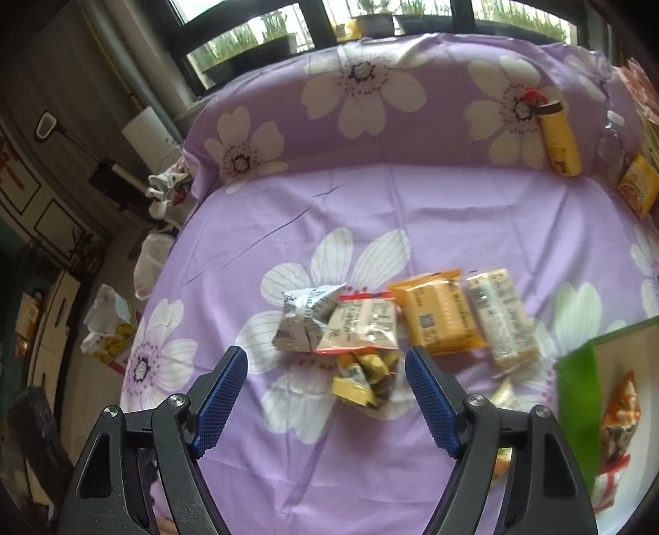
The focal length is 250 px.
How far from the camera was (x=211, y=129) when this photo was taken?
0.466m

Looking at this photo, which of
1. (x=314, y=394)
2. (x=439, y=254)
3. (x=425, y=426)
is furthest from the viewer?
(x=439, y=254)

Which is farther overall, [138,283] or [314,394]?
[138,283]

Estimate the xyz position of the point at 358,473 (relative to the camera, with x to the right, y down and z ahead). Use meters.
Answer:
(0.030, 0.184, 0.191)

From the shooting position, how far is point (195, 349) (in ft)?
1.021

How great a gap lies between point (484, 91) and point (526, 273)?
1.080 feet

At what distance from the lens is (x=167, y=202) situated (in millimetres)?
531

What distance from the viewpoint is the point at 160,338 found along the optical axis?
33.8 cm

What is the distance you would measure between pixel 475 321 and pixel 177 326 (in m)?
0.401

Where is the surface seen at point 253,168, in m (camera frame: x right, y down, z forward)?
(-0.171, -0.261, 0.525)

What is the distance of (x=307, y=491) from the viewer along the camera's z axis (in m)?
0.190

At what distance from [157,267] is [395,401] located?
627 millimetres

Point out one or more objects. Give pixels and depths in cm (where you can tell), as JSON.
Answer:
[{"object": "orange packet", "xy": [437, 315], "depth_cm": 22.2}, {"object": "orange carton", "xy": [639, 185]}, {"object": "silver packet", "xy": [307, 323], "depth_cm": 24.8}, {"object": "green box", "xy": [577, 391]}, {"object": "yellow bottle", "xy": [560, 138]}, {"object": "clear bottle", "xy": [612, 144]}]

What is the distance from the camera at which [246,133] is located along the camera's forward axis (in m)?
0.460

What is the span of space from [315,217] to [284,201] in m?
0.078

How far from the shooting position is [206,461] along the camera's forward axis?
8.89 inches

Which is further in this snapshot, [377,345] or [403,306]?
[403,306]

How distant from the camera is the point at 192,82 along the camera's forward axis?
2.688ft
